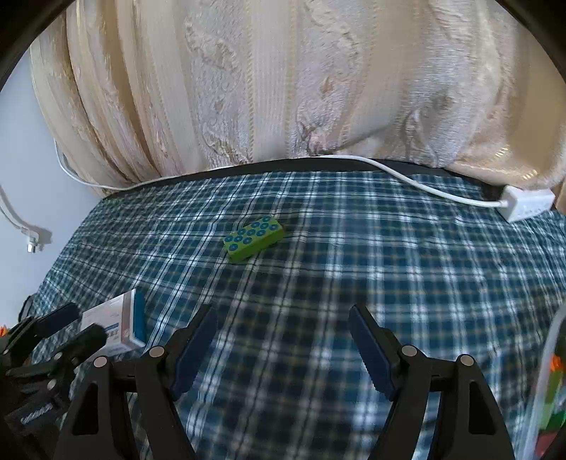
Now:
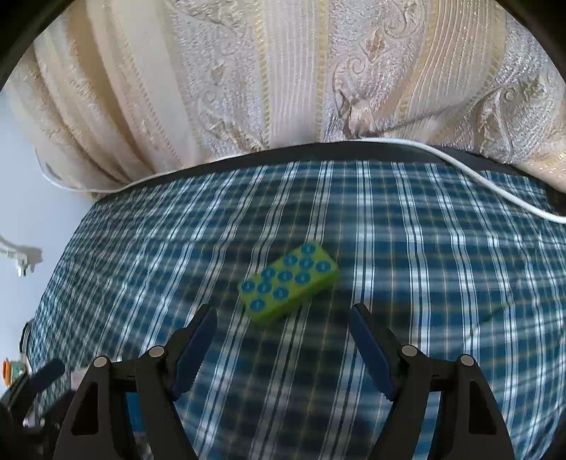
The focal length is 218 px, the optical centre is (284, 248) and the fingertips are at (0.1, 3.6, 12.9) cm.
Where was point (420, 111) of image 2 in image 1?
[356, 133]
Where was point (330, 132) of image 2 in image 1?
[296, 151]
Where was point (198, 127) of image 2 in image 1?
[201, 143]
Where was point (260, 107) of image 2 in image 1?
[247, 132]
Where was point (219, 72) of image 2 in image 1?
[220, 104]
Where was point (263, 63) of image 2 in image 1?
[251, 100]
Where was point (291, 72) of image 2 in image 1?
[269, 107]
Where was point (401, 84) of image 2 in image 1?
[345, 114]
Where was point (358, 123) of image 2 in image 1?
[315, 144]
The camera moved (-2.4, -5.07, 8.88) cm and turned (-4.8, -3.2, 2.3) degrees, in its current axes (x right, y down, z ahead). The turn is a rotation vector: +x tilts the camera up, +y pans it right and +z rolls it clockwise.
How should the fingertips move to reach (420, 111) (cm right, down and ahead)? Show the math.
Same point in image 1: (356, 133)
Lens distortion: too large to triangulate
Estimated depth ≈ 15.7 cm
Right of the camera ≈ 13.8 cm
Down from the camera ≈ -14.0 cm
From the fingertips = (right, down, depth) - fingertips = (13.8, -14.0, 15.7) - (0.1, 3.6, 12.9) = (13.7, -17.6, 2.8) cm
Between the fingers? no
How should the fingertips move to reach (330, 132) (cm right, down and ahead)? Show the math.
Same point in image 1: (296, 151)
Lens distortion: too large to triangulate
Estimated depth ≈ 22.7 cm
Right of the camera ≈ 5.4 cm
Down from the camera ≈ -13.7 cm
From the fingertips = (right, down, depth) - fingertips = (5.4, -13.7, 22.7) - (0.1, 3.6, 12.9) = (5.3, -17.3, 9.8) cm
Between the fingers? no
